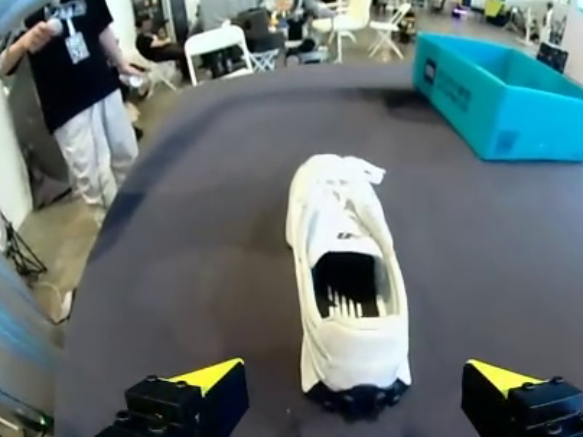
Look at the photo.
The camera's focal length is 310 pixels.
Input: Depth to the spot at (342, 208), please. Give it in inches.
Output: Roughly 9.8 inches
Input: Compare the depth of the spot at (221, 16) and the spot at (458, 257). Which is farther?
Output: The spot at (221, 16)
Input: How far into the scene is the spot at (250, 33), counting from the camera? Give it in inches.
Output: Roughly 86.0 inches
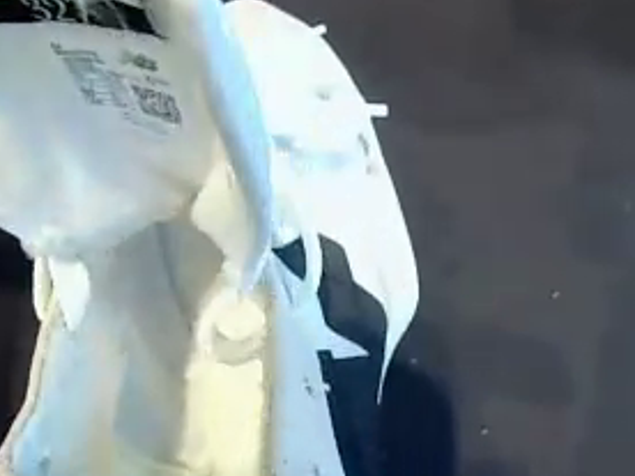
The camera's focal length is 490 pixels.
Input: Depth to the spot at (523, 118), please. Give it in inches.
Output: Roughly 8.2 inches
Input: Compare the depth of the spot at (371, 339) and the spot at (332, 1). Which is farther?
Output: The spot at (332, 1)
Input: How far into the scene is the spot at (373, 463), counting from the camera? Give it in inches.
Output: Roughly 6.6 inches
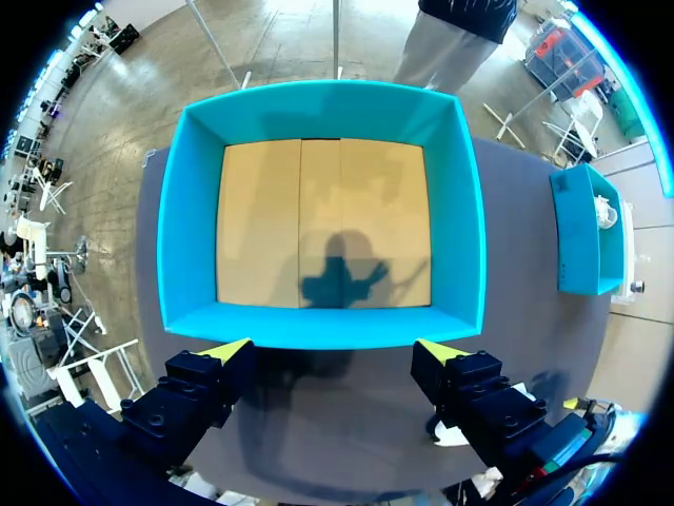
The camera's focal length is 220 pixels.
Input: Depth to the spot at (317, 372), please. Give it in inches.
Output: Roughly 13.4 inches
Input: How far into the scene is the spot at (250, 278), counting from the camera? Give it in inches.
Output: Roughly 13.3 inches
